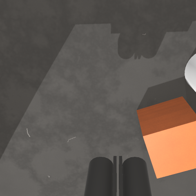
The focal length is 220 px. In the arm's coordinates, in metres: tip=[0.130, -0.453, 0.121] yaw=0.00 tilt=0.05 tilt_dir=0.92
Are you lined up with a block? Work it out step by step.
Block: at (173, 137)
Going straight down, the gripper lands at: (114, 100)
Error right in the picture ≈ 0.039 m
Error up in the picture ≈ -0.009 m
Picture right, in the arm's axes = (cos(yaw), sin(yaw)) = (cos(0.00), sin(0.00)) = (1.000, 0.000)
Picture up, in the arm's axes = (-sin(yaw), cos(yaw)) = (0.000, 1.000)
Move = error right * picture right + error up * picture up = 0.039 * (1.000, 0.000) + (-0.009) * (0.000, 1.000) = (0.039, -0.009) m
Target = tip + move = (0.130, -0.453) + (0.039, -0.009) = (0.169, -0.462) m
Distance to move = sqrt(0.039^2 + (-0.009)^2) = 0.040 m
Lined up (within 0.02 m)? 0.040 >= 0.02, so no
